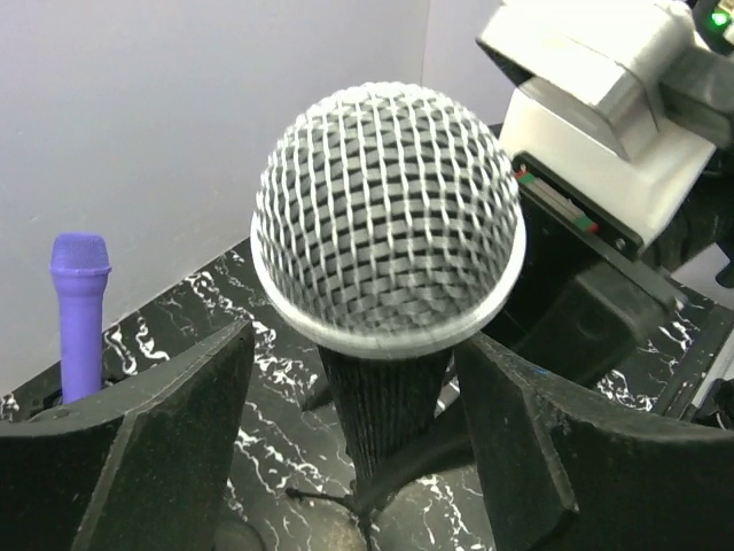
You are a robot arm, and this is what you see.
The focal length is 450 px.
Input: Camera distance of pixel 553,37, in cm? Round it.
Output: About 10cm.
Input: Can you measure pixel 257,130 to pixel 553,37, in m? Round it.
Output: About 0.73m.
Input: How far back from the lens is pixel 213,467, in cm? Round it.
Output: About 11cm.
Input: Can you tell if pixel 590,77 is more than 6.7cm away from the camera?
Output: Yes.
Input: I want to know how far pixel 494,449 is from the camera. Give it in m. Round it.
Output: About 0.11m.
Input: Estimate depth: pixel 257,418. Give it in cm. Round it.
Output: About 65cm.
